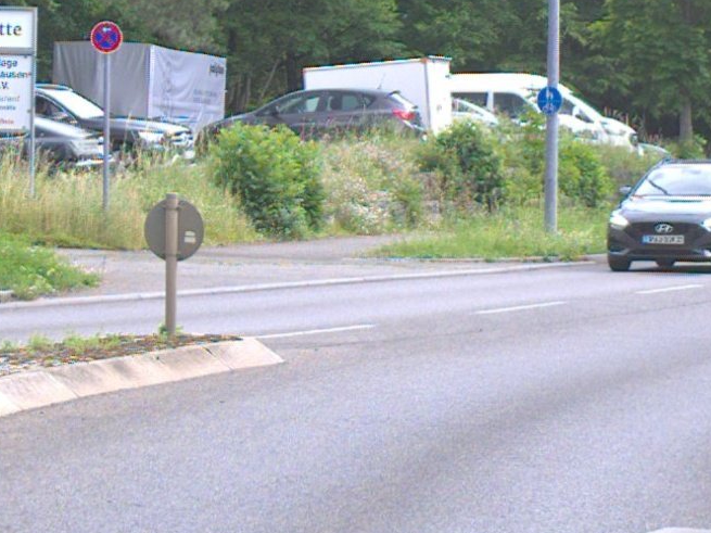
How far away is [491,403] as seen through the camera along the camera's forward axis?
22537 mm

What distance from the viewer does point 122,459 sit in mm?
17494

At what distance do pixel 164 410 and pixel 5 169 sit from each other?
30.6m

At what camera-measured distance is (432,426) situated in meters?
20.1

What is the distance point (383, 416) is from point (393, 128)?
4862 centimetres

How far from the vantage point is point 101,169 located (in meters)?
51.2

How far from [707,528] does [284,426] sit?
4586mm

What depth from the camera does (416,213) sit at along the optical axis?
2313 inches

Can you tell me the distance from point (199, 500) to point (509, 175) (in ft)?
165

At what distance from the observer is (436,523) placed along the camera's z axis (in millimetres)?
15073

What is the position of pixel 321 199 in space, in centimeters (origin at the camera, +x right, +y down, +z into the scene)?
(-49, -97, 5454)

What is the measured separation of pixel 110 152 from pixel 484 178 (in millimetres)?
13561

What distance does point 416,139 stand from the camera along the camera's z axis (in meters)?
63.4

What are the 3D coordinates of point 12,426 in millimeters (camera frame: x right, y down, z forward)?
(-1721, 800, 18651)

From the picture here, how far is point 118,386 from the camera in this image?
21027mm

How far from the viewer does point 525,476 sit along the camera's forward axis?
57.9 feet

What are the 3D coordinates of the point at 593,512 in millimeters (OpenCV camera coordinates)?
(1005, 1037, 15816)
